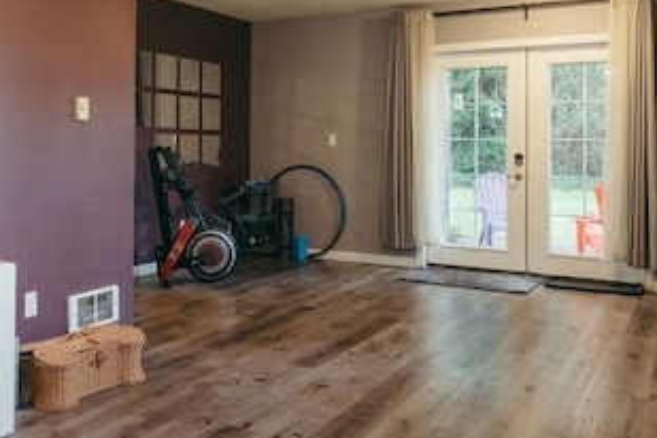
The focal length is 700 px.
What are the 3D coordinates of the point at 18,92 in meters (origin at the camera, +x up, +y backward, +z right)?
(0.58, -3.01, -1.42)

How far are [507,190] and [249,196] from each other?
94.9 inches

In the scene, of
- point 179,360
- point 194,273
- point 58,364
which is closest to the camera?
point 58,364

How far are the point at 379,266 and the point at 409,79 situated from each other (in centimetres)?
174

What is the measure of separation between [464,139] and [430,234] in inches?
36.2

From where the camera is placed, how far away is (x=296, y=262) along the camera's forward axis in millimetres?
6650

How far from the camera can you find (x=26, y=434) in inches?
103

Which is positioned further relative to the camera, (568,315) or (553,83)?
(553,83)

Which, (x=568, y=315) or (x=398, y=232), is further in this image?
(x=398, y=232)

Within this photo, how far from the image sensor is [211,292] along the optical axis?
522 centimetres

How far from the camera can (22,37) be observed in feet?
9.82

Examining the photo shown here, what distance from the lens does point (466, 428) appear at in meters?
2.89

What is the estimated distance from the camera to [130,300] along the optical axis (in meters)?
3.76

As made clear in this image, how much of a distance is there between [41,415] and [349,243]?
14.3 ft

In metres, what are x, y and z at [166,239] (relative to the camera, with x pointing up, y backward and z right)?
(-0.16, -5.70, -1.35)

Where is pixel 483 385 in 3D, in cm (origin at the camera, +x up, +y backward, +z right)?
(-75, -339, 69)

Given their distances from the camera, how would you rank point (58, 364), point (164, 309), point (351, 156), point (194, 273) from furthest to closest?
1. point (351, 156)
2. point (194, 273)
3. point (164, 309)
4. point (58, 364)

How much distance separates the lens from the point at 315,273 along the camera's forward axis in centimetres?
618

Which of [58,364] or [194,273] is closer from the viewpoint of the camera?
[58,364]

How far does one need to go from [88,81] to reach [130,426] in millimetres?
1691

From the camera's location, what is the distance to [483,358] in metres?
3.83

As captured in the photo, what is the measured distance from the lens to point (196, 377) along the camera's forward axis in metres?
3.31

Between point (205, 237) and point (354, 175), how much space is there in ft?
6.29
